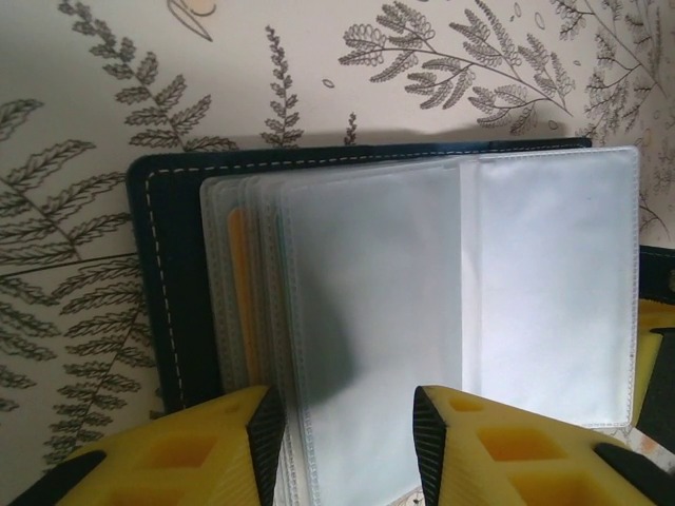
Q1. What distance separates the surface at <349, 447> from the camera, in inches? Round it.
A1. 4 inches

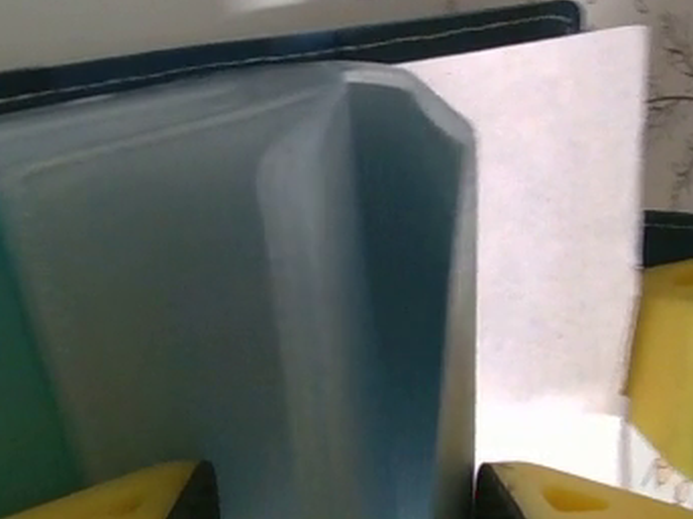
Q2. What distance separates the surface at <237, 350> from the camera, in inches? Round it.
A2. 4 inches

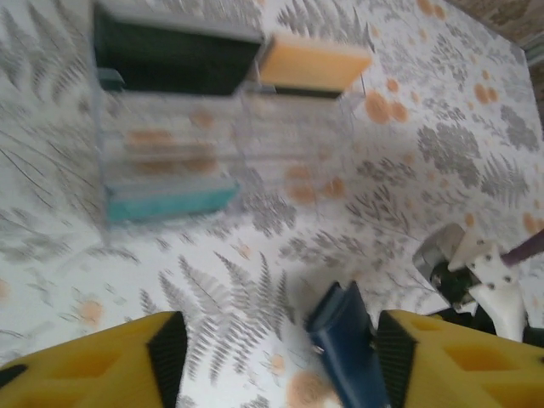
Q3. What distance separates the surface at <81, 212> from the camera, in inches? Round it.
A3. 9 inches

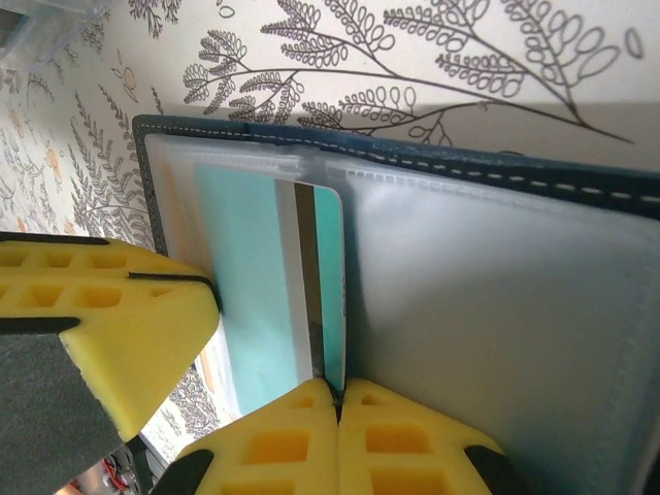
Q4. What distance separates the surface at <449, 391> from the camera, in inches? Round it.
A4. 3 inches

